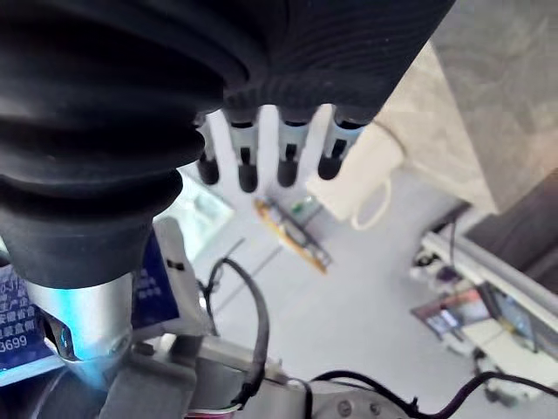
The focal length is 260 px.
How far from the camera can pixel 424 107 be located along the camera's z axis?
0.716 ft

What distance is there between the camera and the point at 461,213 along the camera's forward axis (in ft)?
3.259

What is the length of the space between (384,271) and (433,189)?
0.358 meters

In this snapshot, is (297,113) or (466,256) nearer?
(297,113)

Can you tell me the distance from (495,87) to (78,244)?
30.2cm

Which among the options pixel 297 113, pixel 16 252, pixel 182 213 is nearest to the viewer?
pixel 16 252

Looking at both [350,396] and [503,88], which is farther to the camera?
[503,88]

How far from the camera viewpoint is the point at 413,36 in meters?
0.058

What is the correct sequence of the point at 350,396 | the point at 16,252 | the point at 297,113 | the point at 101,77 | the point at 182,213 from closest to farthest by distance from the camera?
the point at 101,77 → the point at 16,252 → the point at 297,113 → the point at 350,396 → the point at 182,213

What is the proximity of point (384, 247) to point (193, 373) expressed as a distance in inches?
40.00

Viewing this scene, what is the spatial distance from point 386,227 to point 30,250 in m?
1.034

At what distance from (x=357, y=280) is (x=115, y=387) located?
1.035m

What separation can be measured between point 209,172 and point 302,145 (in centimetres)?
6.2

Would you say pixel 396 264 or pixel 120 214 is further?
pixel 396 264

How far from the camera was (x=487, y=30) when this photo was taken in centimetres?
18.7

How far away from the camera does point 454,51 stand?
0.188 m

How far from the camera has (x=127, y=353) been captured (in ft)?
0.352

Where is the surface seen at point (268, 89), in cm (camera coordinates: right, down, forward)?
(-0.1, -3.6, 7.2)

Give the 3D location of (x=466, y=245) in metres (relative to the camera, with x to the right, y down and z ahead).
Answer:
(0.639, 0.079, 0.864)

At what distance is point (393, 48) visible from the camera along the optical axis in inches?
2.39

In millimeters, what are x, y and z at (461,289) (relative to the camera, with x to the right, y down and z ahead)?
(630, 226, 876)

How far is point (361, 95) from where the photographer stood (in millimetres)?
79

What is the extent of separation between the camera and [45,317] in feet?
0.258
